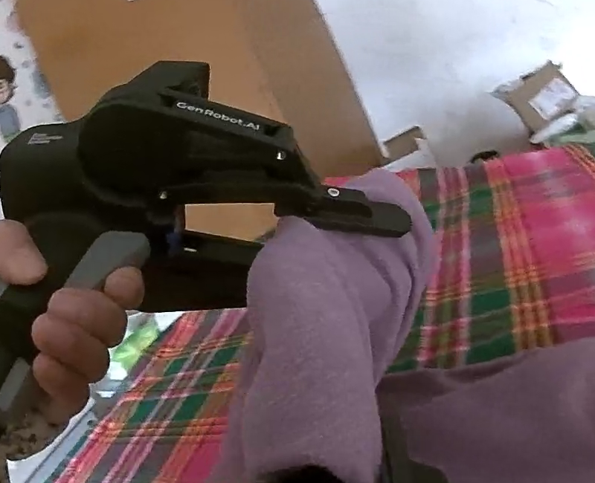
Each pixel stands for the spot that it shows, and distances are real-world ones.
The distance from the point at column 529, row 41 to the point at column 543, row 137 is 36.2 cm.
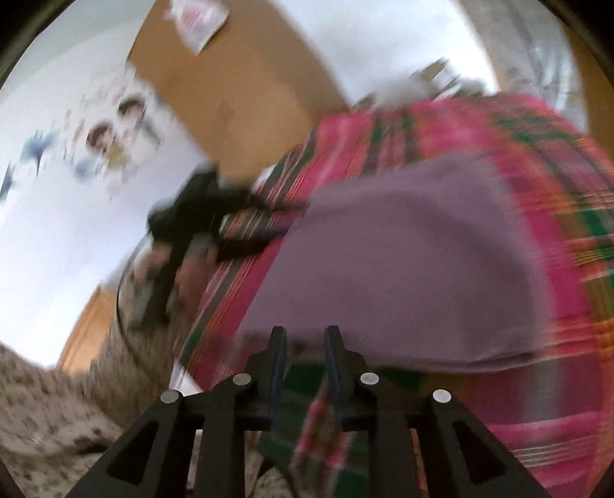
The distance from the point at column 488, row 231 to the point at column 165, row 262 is 30.0 cm.
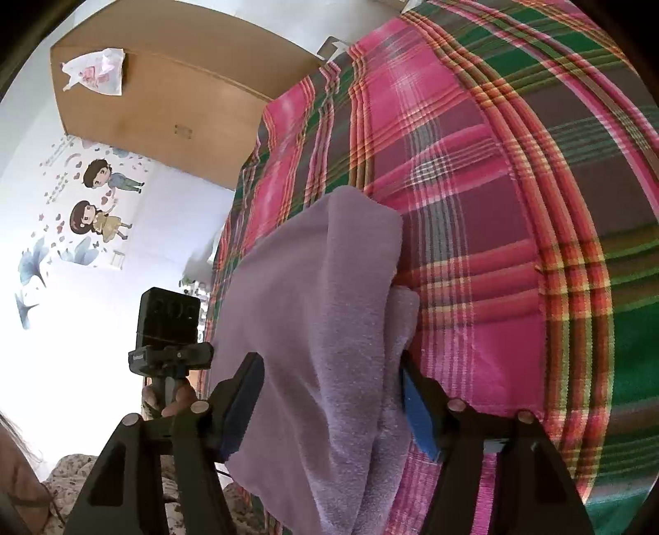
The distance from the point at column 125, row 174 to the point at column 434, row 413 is 176.5 cm.
